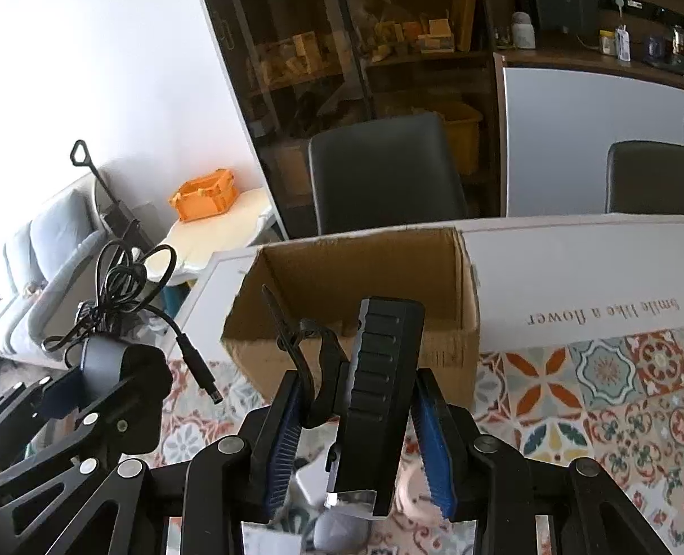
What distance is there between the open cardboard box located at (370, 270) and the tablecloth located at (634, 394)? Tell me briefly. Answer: 36.3 cm or so.
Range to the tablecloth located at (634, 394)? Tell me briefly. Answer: Looks like 28.5 cm.
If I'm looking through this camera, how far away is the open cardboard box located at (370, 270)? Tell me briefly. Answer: Around 40.1 cm.
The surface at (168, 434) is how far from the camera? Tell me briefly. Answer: Estimated at 41.0 cm.
